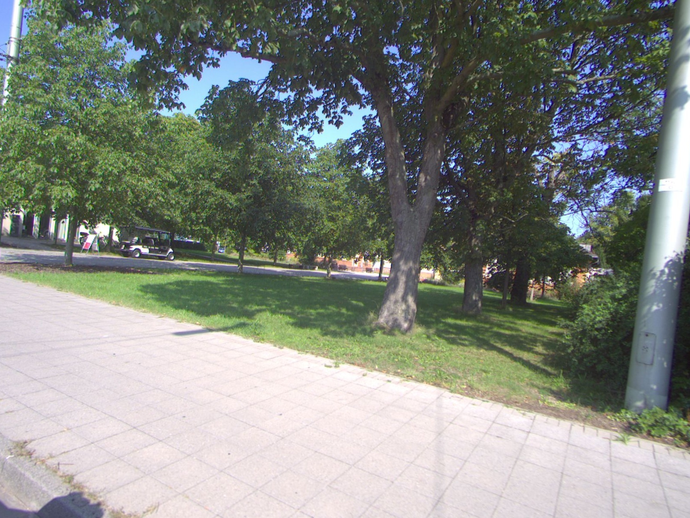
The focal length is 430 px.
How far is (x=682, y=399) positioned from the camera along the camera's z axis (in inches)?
208

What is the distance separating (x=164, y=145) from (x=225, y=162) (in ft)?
10.1

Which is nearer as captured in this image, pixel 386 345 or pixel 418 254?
pixel 386 345

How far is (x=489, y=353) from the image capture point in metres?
7.17

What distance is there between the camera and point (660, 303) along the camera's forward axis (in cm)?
416

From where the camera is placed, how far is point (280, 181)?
20884 mm

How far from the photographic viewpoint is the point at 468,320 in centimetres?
1202

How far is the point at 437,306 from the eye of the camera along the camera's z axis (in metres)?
15.8

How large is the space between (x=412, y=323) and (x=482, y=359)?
1.64m

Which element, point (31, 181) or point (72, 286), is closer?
point (72, 286)

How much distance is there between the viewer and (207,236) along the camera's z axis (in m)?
33.8

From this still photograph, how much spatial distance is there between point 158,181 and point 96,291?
6.61 metres

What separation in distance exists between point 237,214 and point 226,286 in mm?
7781

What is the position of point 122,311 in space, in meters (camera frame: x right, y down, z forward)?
(-3.94, 0.90, 7.55)

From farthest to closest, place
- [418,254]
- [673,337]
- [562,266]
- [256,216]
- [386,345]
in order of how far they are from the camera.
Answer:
[562,266]
[256,216]
[418,254]
[386,345]
[673,337]

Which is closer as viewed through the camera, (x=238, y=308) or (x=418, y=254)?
(x=418, y=254)

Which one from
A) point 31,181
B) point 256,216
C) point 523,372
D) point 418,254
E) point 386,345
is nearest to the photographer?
point 523,372

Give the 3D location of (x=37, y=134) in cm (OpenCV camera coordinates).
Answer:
(-976, -380, 1371)

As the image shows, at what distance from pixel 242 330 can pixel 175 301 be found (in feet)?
10.8

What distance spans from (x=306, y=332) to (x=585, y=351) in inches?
168

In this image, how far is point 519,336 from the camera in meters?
9.79

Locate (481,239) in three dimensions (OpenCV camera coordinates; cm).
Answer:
(419, -57, 1304)

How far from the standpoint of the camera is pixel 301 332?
283 inches
